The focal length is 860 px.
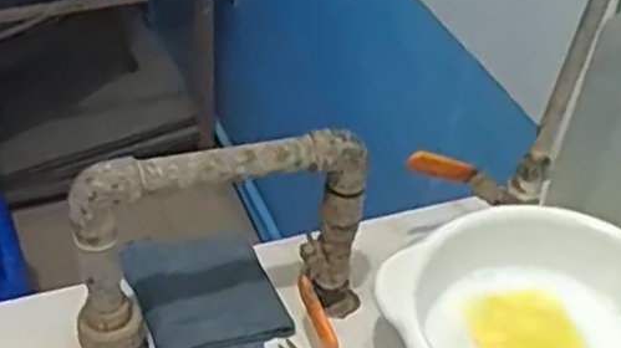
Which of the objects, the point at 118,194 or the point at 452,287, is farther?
the point at 452,287

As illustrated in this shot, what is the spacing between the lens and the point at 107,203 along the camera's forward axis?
0.52 m

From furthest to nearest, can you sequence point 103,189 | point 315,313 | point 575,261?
1. point 575,261
2. point 315,313
3. point 103,189

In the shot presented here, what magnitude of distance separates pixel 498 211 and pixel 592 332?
0.363ft

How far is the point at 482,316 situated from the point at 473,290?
0.03 metres

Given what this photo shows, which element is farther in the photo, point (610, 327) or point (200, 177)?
point (610, 327)

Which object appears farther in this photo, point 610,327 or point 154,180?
point 610,327

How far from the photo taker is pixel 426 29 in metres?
1.78

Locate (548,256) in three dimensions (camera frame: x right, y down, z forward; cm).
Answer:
(17.7, 6.2, 64.5)

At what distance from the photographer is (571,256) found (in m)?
0.64

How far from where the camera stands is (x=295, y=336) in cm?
64.3

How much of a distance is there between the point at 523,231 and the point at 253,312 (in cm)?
21.2

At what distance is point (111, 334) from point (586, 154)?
1.208 ft

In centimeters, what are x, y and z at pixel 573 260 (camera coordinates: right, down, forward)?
(19.5, 6.4, 64.1)

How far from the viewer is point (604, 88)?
0.63 meters

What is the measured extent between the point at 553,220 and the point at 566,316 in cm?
7.4

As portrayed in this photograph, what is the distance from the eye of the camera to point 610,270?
0.63 metres

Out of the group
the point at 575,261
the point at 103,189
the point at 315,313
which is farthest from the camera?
the point at 575,261

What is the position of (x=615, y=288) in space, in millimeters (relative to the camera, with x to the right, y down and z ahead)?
(220, 84, 624)

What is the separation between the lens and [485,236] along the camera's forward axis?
0.66 meters

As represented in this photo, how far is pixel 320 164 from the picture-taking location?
563mm

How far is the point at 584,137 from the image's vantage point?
2.108ft

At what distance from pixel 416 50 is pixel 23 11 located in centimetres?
79.6
